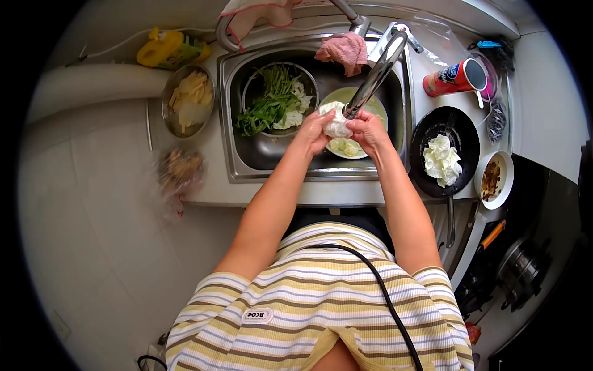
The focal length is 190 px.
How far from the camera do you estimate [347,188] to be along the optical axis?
1.780 ft

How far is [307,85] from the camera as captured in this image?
1.945 ft

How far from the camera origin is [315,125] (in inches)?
15.77

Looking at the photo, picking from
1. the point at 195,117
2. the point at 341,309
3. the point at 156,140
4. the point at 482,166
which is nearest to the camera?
the point at 341,309

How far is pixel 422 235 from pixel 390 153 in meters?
0.174

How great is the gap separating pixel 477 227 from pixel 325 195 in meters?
0.648

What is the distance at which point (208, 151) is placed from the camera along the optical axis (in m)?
0.567

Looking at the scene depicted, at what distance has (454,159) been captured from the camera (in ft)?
1.386

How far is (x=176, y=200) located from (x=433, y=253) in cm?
71.2

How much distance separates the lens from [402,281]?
19.2 cm

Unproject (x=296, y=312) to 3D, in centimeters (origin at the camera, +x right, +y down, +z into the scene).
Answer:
(-1.0, 14.0, 18.3)

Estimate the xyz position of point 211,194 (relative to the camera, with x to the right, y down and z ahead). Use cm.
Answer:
(-33.8, 1.8, 62.2)

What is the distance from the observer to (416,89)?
410 millimetres

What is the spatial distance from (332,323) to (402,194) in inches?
10.37

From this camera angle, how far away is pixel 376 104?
541 millimetres

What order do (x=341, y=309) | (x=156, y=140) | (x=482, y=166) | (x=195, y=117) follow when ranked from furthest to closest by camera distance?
1. (x=156, y=140)
2. (x=195, y=117)
3. (x=482, y=166)
4. (x=341, y=309)

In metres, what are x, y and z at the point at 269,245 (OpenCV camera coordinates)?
(-0.064, 0.102, 0.329)

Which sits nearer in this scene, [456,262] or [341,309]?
[341,309]

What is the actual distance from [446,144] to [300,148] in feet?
1.281

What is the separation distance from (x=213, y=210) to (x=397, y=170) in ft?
2.847

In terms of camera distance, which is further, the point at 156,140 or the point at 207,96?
the point at 156,140

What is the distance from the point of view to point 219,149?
558 mm

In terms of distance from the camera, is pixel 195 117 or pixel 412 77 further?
pixel 195 117
